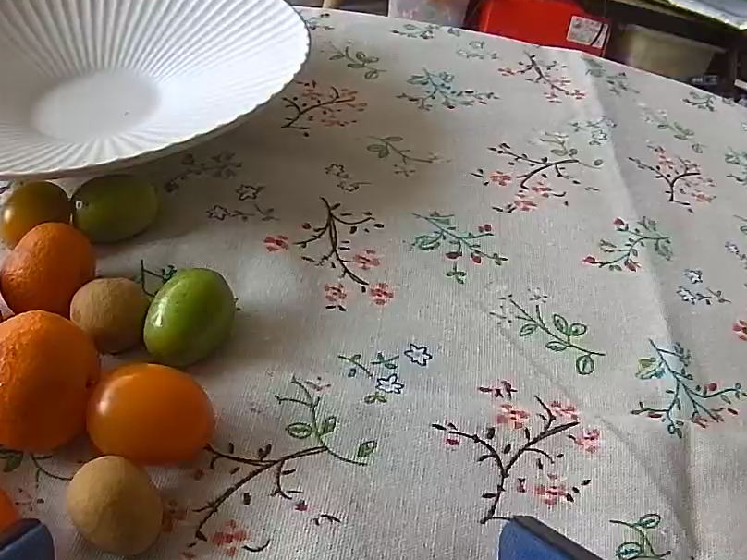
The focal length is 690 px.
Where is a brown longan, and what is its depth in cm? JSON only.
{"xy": [113, 505], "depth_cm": 17.8}
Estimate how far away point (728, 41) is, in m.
0.943
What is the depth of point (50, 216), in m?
0.256
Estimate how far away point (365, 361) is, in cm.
23.2
